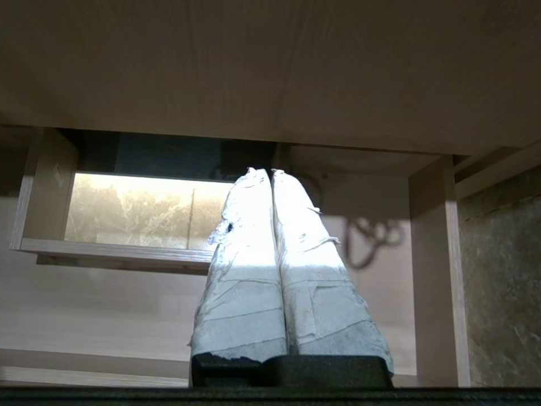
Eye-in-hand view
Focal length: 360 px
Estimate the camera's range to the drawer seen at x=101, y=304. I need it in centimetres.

58.8 cm.

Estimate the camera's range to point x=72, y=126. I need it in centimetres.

47.7 cm.

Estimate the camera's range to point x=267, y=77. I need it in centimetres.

35.4 cm.

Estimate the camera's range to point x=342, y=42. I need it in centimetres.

30.3 cm.

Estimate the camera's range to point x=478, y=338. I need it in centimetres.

67.5 cm.

